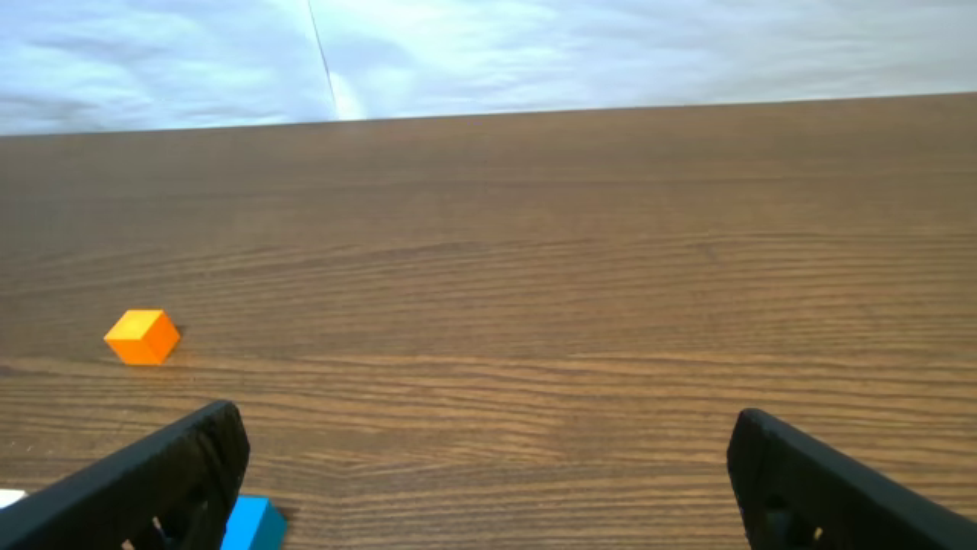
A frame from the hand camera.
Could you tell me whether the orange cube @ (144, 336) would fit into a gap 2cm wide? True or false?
false

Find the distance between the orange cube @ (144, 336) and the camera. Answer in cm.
~32.1cm

